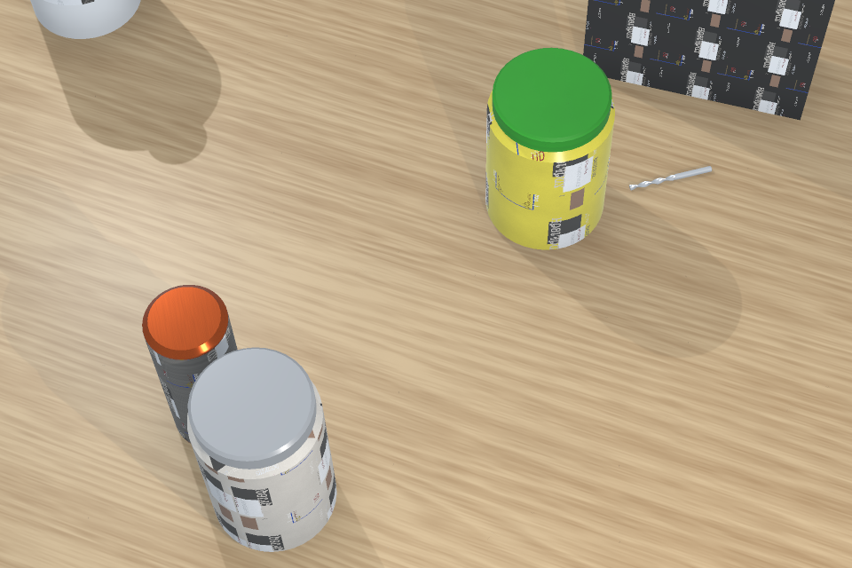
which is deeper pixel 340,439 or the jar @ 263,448 Pixel 340,439.
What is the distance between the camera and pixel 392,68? 123.8 centimeters.
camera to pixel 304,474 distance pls 95.2 centimeters.
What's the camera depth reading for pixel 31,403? 109.3 centimeters.
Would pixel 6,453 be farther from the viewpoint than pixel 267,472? Yes.
